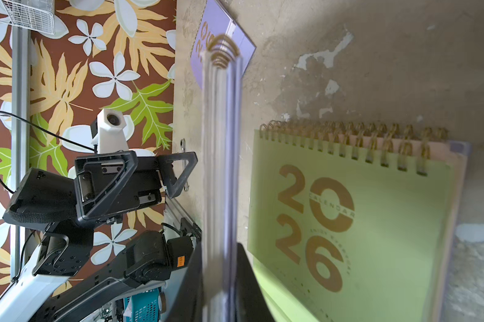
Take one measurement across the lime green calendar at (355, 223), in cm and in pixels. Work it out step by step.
Actual span: about 15.5 cm
Endpoints: (249, 218), (446, 228)
Span in the image = sqrt((446 - 249)^2 + (228 - 218)^2) = 197 px
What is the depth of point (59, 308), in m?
0.394
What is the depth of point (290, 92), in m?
0.258
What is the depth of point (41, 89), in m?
0.588
